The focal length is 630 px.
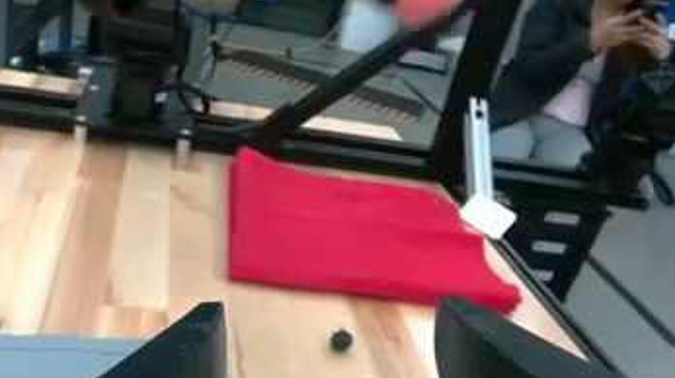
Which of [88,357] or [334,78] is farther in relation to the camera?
[334,78]

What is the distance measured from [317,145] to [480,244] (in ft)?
0.747

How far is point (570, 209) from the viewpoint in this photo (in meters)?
0.835

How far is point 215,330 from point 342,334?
0.348 meters

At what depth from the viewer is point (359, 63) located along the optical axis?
71.1cm

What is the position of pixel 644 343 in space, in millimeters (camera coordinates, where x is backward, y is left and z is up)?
(-2402, -1113, -569)

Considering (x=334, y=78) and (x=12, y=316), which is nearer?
(x=12, y=316)

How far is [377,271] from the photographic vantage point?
519 millimetres

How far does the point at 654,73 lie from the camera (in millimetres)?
806

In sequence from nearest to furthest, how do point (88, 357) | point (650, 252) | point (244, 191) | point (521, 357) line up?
point (521, 357)
point (88, 357)
point (244, 191)
point (650, 252)

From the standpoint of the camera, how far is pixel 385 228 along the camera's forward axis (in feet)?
1.964

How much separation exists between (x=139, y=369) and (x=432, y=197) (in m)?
0.634

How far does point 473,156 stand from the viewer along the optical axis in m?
0.722

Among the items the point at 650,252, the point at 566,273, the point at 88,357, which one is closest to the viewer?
the point at 88,357

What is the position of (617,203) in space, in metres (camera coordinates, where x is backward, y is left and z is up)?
(-0.856, -0.358, -0.020)

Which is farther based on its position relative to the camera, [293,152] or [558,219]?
[558,219]

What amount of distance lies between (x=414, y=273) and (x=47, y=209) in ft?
1.012

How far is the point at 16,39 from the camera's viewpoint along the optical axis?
1.989 m

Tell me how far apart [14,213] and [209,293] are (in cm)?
17.6

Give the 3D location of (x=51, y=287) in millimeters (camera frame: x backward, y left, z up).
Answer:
(-407, 193, -67)

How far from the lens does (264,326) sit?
431mm

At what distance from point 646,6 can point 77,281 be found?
196.3 centimetres

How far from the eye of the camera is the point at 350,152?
29.49 inches
